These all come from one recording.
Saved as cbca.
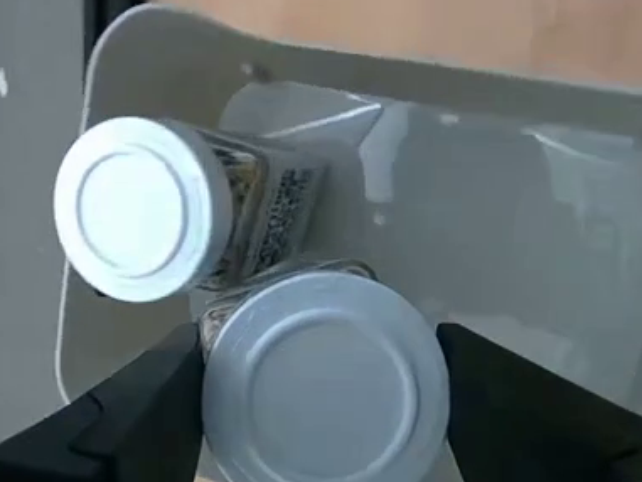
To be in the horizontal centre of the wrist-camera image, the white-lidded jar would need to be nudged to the right.
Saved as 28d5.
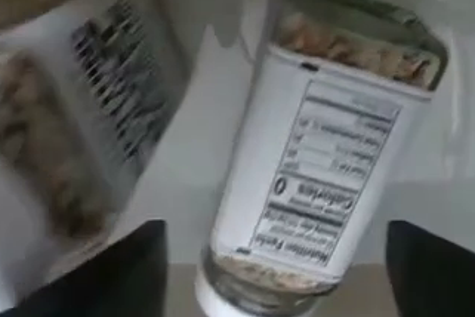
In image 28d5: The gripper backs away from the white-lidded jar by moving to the left.
